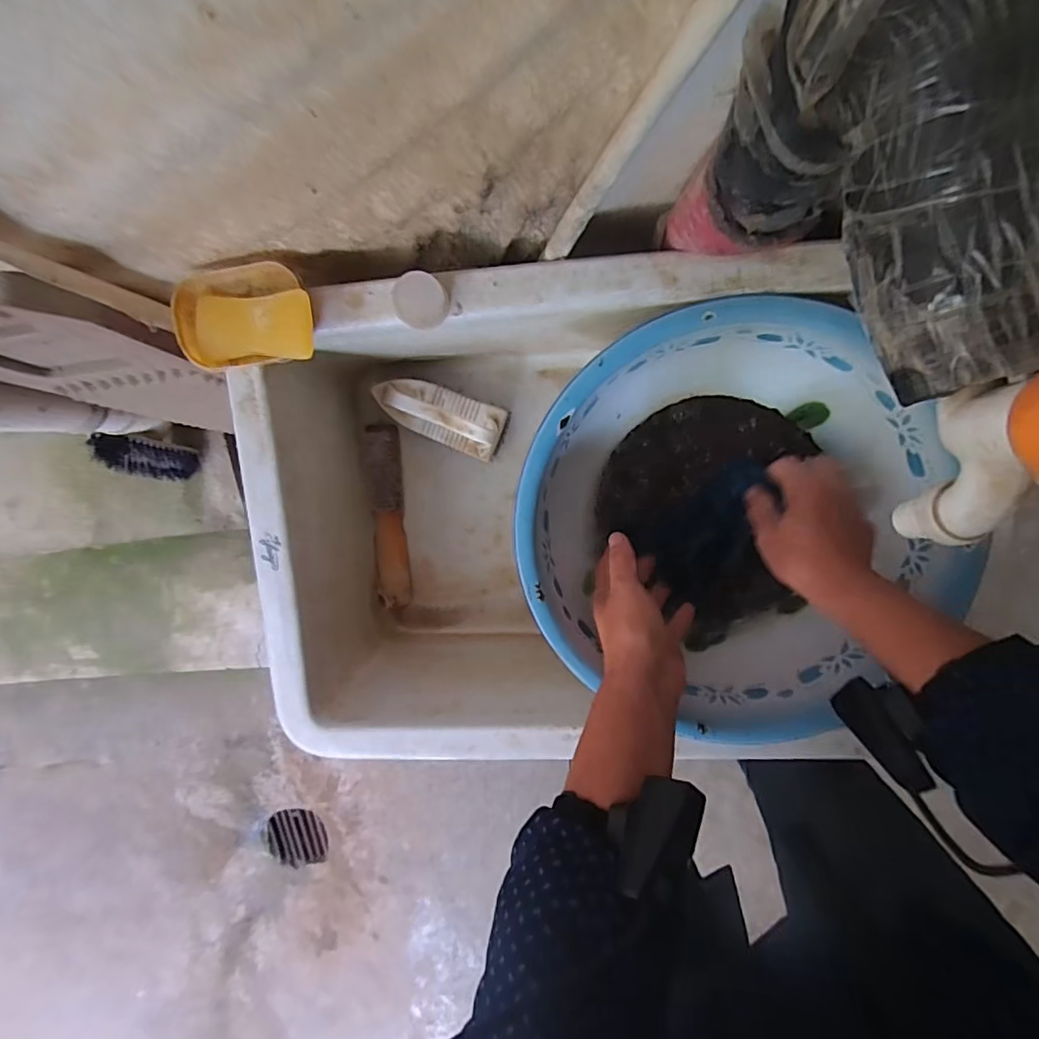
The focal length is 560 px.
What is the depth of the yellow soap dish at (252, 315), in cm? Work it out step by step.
Edge pixels: (171, 313), (313, 313)
Actual span across the line of sight: about 10.7 cm
Apparent span = 313 - 171 = 142 px
Distance = focal length * actual span / apparent span = 560 * 10.7 / 142 = 42.2 cm
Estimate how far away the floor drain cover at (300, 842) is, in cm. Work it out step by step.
Edge pixels: (265, 838), (328, 838)
Actual span across the line of sight: about 16.5 cm
Apparent span = 328 - 265 = 63 px
Distance = focal length * actual span / apparent span = 560 * 16.5 / 63 = 146.7 cm
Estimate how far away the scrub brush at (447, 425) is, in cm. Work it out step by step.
Edge pixels: (371, 391), (502, 438)
Actual span across the line of sight: about 14.8 cm
Apparent span = sqrt((502 - 371)^2 + (438 - 391)^2) = 139 px
Distance = focal length * actual span / apparent span = 560 * 14.8 / 139 = 59.6 cm
